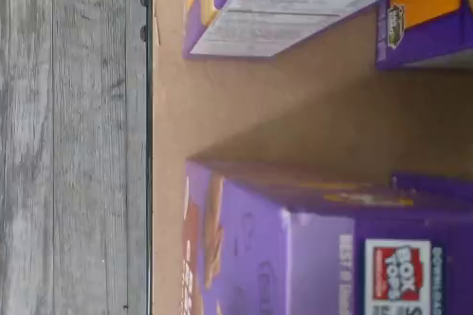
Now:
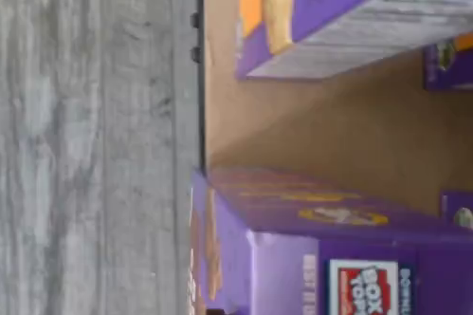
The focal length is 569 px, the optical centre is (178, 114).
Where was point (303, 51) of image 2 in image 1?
[233, 21]
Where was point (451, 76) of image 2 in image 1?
[401, 54]
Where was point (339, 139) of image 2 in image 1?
[289, 122]
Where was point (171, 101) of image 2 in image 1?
[123, 83]
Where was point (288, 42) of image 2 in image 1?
[214, 9]
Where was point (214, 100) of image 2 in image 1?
[161, 80]
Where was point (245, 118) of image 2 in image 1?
[193, 99]
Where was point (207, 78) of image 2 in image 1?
[154, 57]
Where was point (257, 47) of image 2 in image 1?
[195, 21]
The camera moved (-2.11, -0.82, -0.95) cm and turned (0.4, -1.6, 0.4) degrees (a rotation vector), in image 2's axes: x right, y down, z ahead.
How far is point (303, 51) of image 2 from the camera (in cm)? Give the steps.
Same point in image 1: (233, 21)
Lens distortion: small
Corrected for the turn = (233, 21) rotated by (-0.4, 1.6, -0.4) degrees = (248, 24)
Shift in x = 248 - 303 = -55 px
Pixels from centre = 248 - 178 = 70 px
Depth = (focal length · move right - pixels from centre · move ahead) / shift = (569 · (-2.11) - 70 · (-0.95)) / (-55) = (-1200.59 - (-66.5)) / (-55) = -1134.09 / (-55) = 20.6 cm
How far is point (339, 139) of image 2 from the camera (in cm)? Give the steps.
Same point in image 1: (289, 122)
Lens distortion: small
Corrected for the turn = (289, 122) rotated by (-0.4, 1.6, -0.4) degrees = (306, 125)
Shift in x = 306 - 339 = -33 px
Pixels from centre = 306 - 178 = 128 px
Depth = (focal length · move right - pixels from centre · move ahead) / shift = (569 · (-2.11) - 128 · (-0.95)) / (-33) = (-1200.59 - (-121.6)) / (-33) = -1078.99 / (-33) = 32.7 cm
